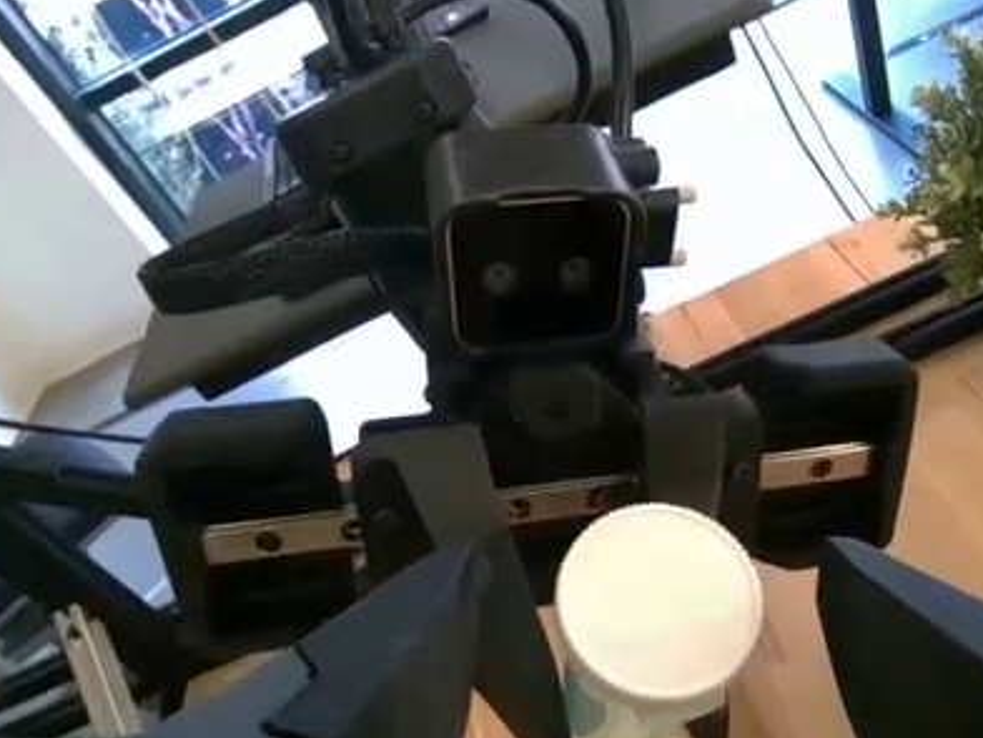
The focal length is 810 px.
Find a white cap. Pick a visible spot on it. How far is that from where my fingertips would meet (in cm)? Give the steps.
Where the fingertips would meet: pixel (664, 569), depth: about 10.9 cm
White cap: pixel (660, 598), depth: about 10.7 cm
Ahead = object depth - fingertip depth = 10.7 - 10.9 = -0.2 cm
Right of the fingertips: about -0.1 cm
Down from the fingertips: about 0.4 cm
Distance = sqrt(ahead^2 + right^2 + down^2) = sqrt((-0.2)^2 + (-0.1)^2 + 0.4^2) = 0.5 cm
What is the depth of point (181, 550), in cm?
18.0
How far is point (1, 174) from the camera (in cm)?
277.3
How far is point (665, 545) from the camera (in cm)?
11.2
